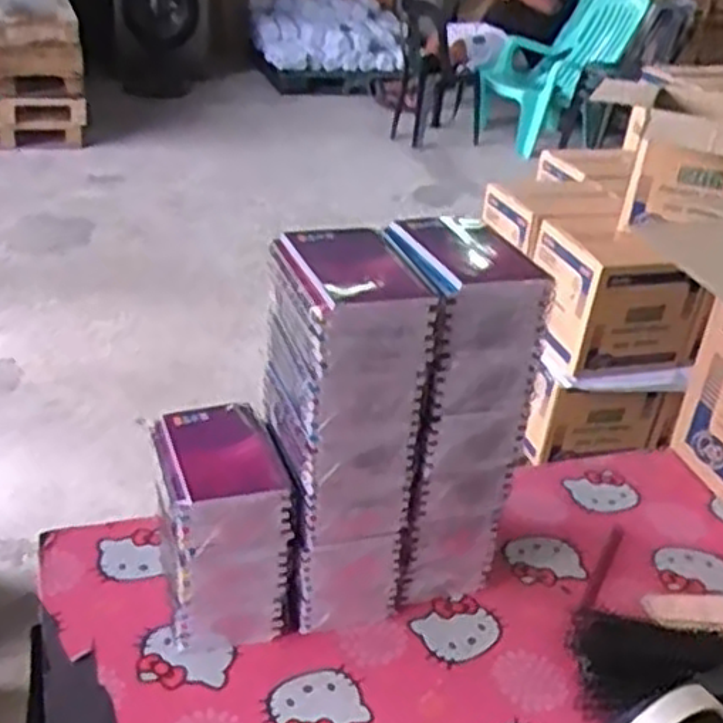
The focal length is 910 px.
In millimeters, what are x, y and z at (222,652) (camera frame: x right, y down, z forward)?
(-124, 260, 791)

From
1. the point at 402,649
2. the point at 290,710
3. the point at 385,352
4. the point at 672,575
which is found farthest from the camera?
the point at 672,575

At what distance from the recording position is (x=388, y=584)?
2.699ft

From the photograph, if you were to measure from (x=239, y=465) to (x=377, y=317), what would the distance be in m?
0.20

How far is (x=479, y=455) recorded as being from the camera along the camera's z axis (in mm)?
775

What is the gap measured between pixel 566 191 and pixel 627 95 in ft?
1.07

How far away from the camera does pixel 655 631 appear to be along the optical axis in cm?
80.7

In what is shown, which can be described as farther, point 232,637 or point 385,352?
point 232,637

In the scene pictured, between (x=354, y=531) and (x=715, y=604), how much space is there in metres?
0.41

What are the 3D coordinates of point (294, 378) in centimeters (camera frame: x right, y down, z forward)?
(-5.2, 1.4, 70.6)

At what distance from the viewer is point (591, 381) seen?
2.44 m

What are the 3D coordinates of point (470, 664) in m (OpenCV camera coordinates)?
(0.100, 0.275, 0.808)

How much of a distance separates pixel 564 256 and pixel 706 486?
1.41 m

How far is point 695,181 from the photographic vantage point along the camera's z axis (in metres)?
2.31

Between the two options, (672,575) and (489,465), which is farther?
(672,575)

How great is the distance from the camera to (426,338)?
0.68m

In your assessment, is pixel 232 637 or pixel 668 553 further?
pixel 668 553

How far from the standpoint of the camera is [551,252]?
2.45 m

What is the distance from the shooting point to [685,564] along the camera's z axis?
3.134 feet

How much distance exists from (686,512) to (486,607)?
319 millimetres

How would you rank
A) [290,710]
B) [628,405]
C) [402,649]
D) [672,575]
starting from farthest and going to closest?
[628,405], [672,575], [402,649], [290,710]

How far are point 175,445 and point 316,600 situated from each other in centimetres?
18.5

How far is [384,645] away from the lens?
81.7 cm
